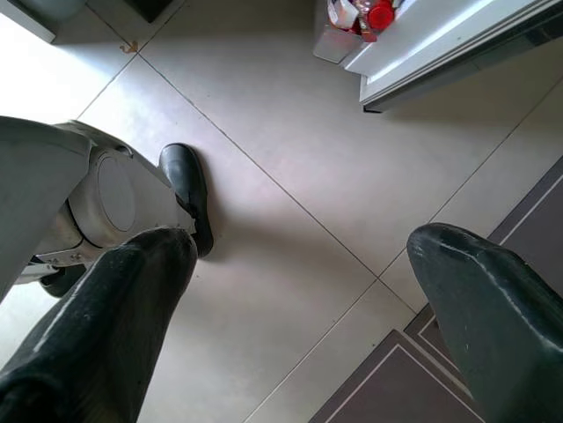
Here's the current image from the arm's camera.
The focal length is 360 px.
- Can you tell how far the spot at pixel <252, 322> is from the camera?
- 0.637 meters
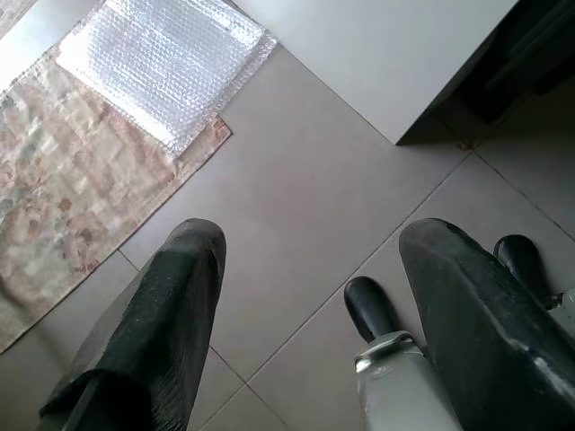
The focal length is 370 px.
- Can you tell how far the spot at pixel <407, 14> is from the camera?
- 0.334 meters
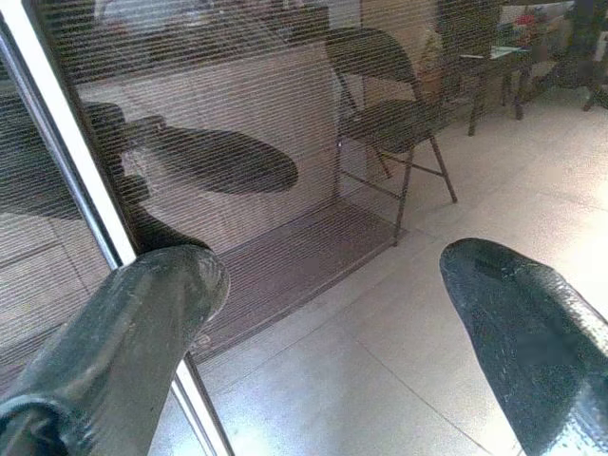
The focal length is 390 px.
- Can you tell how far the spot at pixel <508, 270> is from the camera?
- 0.078 meters
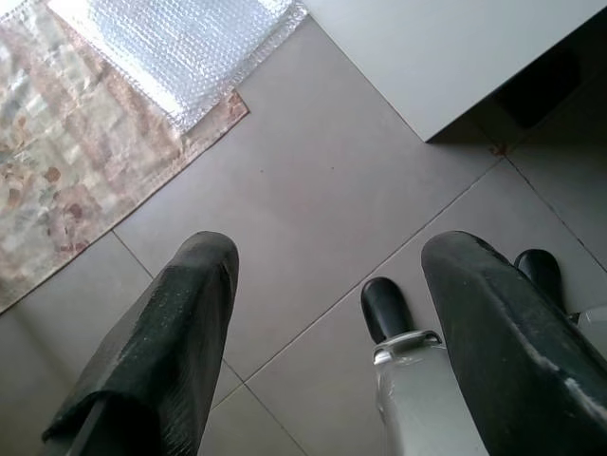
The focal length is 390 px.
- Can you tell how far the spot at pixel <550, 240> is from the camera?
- 0.629 meters
